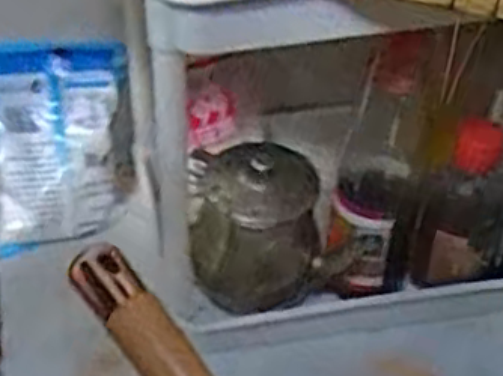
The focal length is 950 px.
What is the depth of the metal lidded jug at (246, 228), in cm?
69.6
